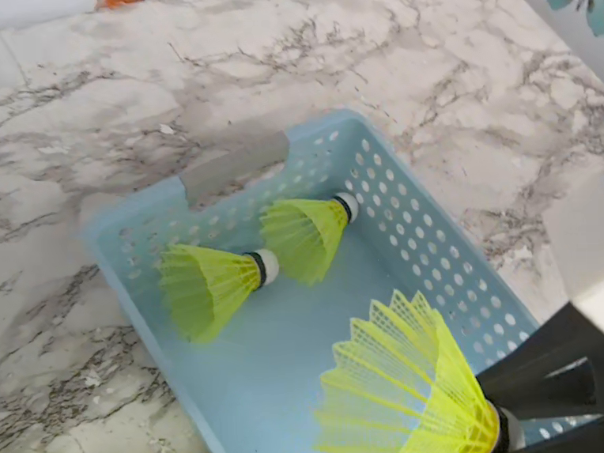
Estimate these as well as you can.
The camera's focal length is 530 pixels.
The distance from the camera to point column 12, row 353 is three hundred sixty-five millimetres.
Point column 576, row 56 has a depth from the camera of six hundred fifty-six millimetres.
Seen from the camera, point column 167, row 243 lies at a depth of three hundred seventy millimetres.
Checking point column 300, row 304 against point column 103, row 48, the one with less depth is point column 300, row 304.
Point column 316, row 58 is at a depth of five hundred sixty-one millimetres.
A string stretched from point column 558, row 371 to point column 12, row 353 would measure three hundred thirty millimetres.
